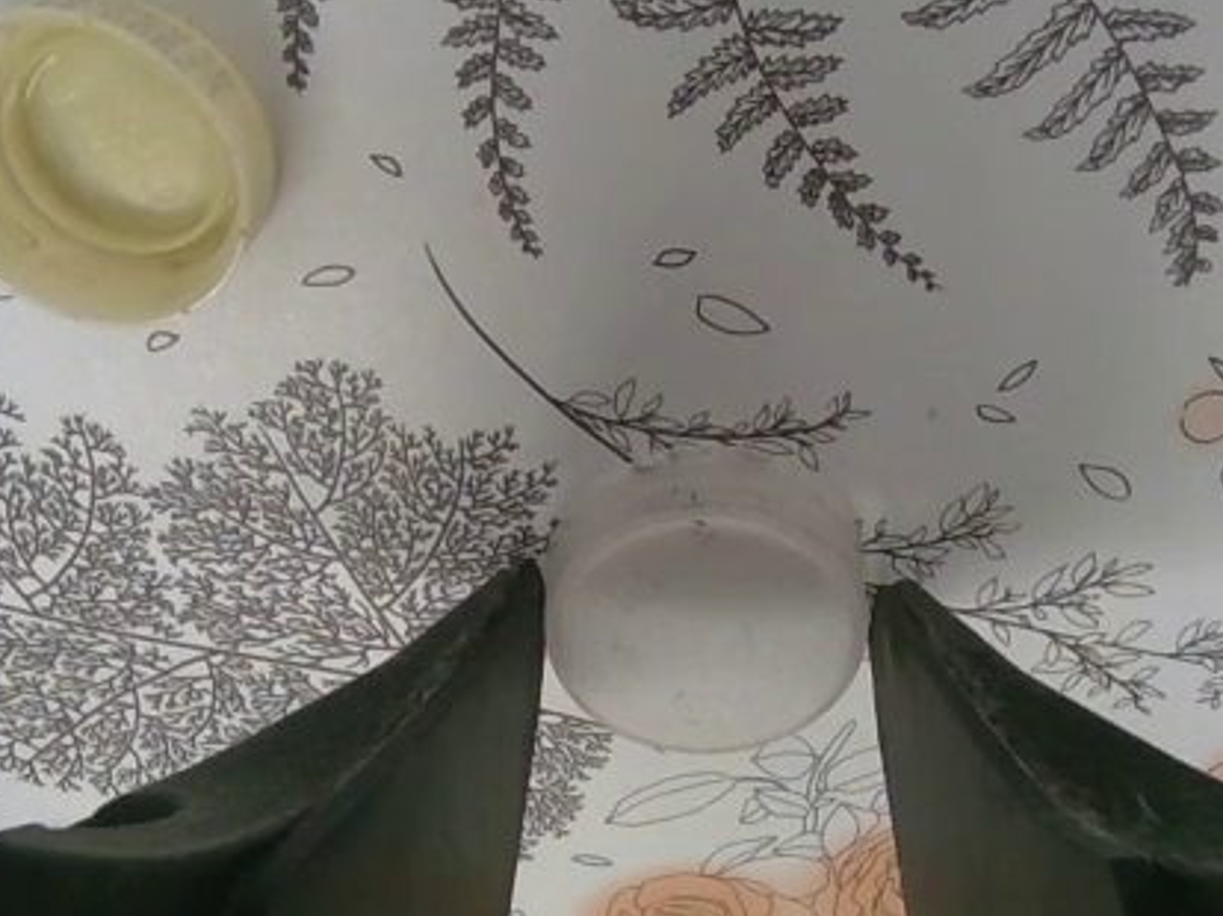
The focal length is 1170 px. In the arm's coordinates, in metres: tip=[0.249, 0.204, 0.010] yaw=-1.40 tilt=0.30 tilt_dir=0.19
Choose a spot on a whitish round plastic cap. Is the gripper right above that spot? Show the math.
Whitish round plastic cap: at (707, 595)
Spot straight below the gripper: (704, 596)
Error right in the image ~ 0.000 m
Error up in the image ~ 0.008 m
Image right, in the arm's axes = (cos(yaw), sin(yaw)) = (cos(-1.40), sin(-1.40)) = (0.170, -0.985)
Image up, in the arm's axes = (-sin(yaw), cos(yaw)) = (0.985, 0.170)
Move = error right * image right + error up * image up = 0.000 * (0.170, -0.985) + 0.008 * (0.985, 0.170) = (0.008, 0.001) m
New position = tip + move = (0.249, 0.204) + (0.008, 0.001) = (0.257, 0.205) m
Length of the move = sqrt(0.008**2 + 0.001**2) = 0.008 m
Lined up (within 0.02 m)? 0.008 < 0.02, so yes
